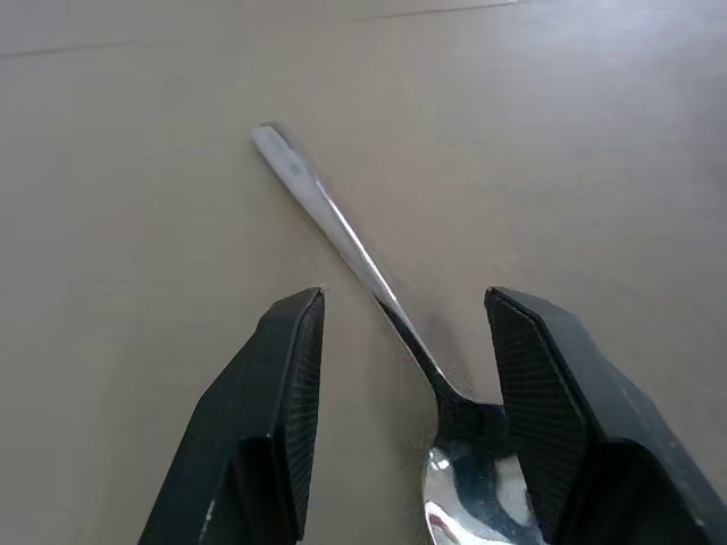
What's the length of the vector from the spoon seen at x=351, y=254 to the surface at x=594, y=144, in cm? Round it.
9 centimetres

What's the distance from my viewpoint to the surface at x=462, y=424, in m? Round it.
0.10 metres

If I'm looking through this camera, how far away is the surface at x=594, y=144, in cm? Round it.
16 centimetres

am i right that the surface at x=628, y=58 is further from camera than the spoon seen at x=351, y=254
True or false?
true

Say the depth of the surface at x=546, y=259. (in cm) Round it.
13 centimetres

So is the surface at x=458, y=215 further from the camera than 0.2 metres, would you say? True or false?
false

